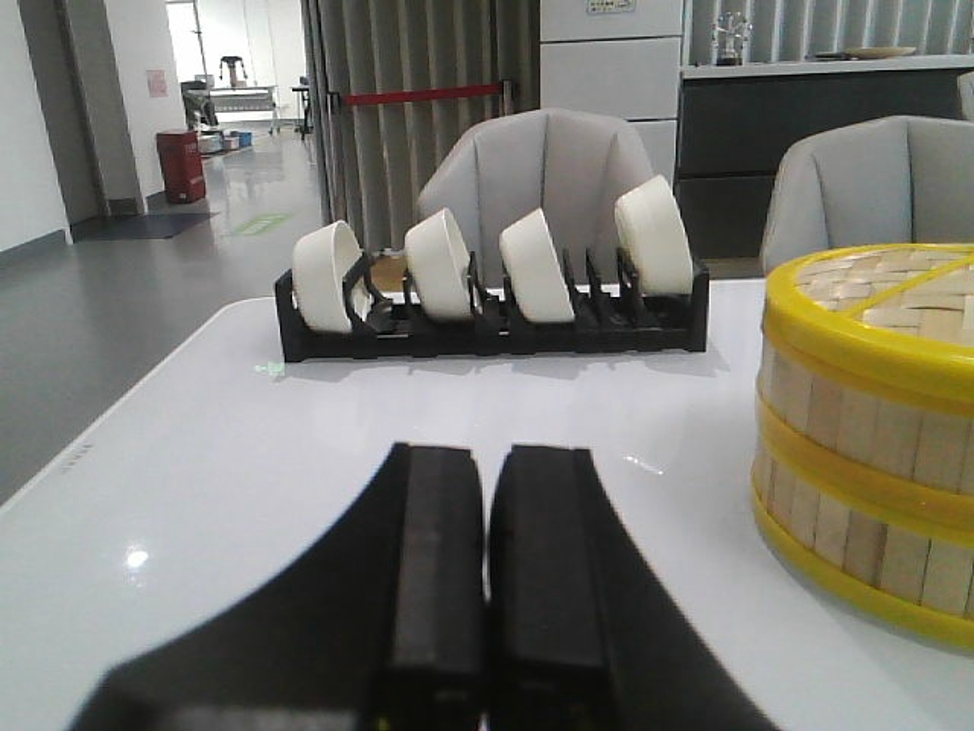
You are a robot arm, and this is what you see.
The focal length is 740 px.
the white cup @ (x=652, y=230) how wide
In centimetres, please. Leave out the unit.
6
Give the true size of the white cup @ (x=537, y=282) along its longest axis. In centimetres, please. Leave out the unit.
10
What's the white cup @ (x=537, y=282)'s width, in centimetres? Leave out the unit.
5
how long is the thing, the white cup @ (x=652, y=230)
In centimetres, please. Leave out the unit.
10
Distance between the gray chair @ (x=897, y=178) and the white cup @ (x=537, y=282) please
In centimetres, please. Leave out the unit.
66
